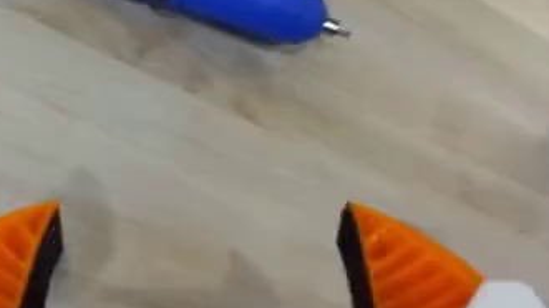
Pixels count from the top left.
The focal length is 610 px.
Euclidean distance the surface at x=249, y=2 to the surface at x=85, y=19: 10.0 centimeters
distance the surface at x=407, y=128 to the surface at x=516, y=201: 10.7 centimeters
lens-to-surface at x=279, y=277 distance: 38.2 centimeters
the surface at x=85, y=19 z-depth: 36.1 centimeters
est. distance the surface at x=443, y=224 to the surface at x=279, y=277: 13.8 centimeters
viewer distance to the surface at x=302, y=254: 39.3 centimeters
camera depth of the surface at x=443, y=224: 45.2 centimeters
